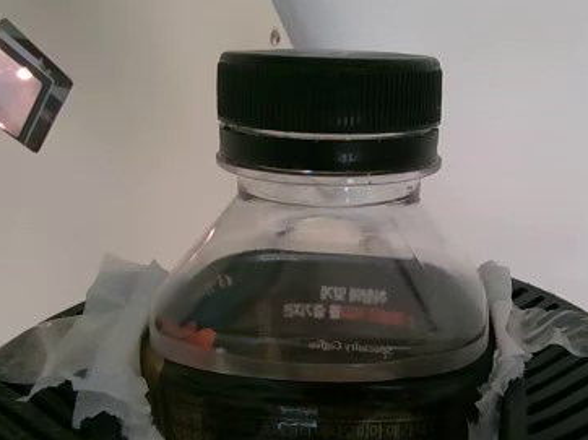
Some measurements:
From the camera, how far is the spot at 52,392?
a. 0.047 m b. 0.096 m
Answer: b. 0.096 m
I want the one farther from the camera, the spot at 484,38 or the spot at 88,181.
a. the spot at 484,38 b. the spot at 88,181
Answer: a. the spot at 484,38
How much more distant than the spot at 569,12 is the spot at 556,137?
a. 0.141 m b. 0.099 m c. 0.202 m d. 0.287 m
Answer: a. 0.141 m
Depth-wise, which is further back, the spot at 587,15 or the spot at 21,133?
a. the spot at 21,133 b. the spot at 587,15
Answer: b. the spot at 587,15
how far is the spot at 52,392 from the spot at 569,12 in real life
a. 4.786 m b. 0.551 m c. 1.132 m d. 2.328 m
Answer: b. 0.551 m
